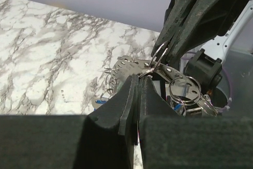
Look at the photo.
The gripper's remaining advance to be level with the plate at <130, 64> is 1.8 centimetres.
